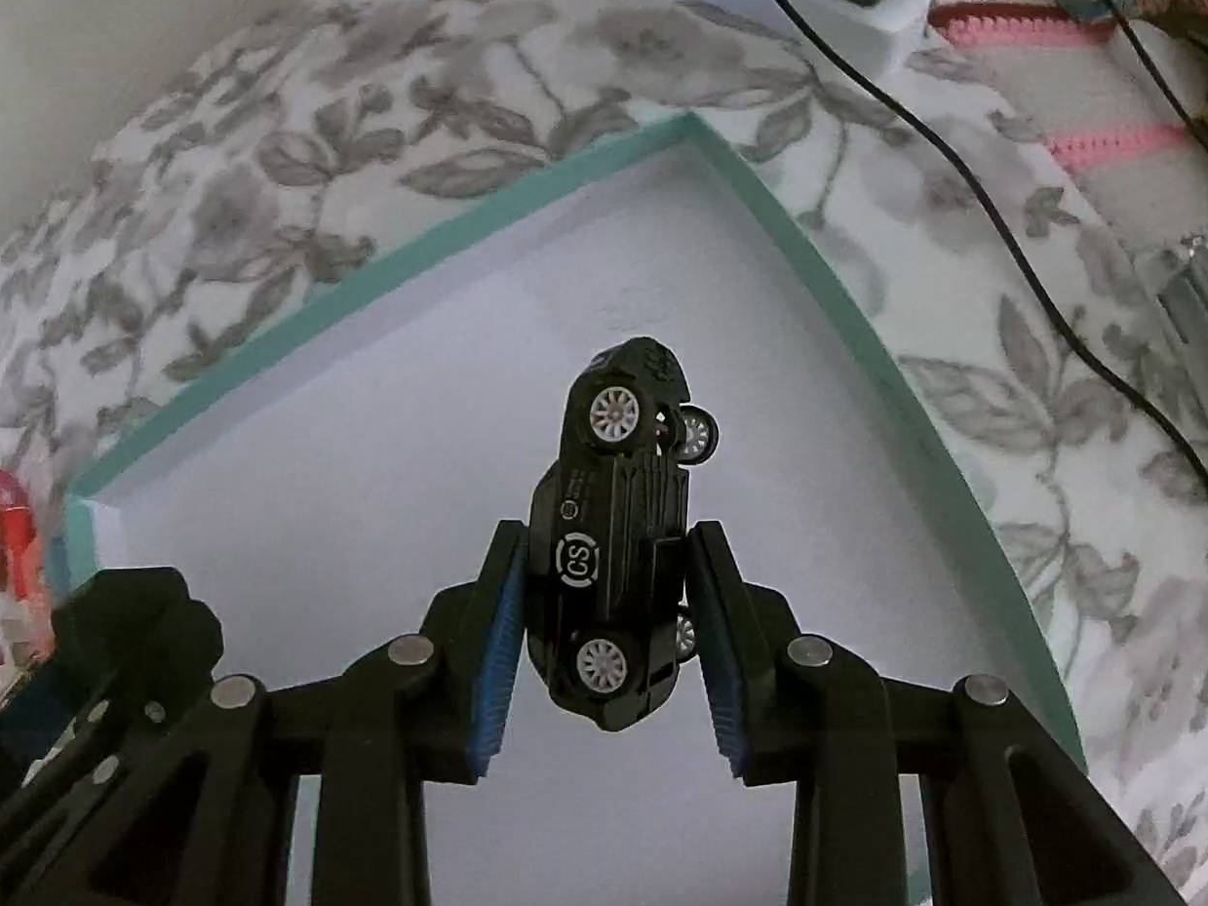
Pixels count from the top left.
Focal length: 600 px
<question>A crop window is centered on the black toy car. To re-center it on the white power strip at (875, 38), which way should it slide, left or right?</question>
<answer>Right</answer>
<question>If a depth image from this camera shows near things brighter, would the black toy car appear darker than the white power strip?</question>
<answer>No</answer>
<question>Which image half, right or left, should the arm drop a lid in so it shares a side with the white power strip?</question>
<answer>Right</answer>
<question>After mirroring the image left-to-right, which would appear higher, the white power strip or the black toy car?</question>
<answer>The white power strip</answer>
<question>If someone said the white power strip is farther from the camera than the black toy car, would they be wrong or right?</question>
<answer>Right</answer>
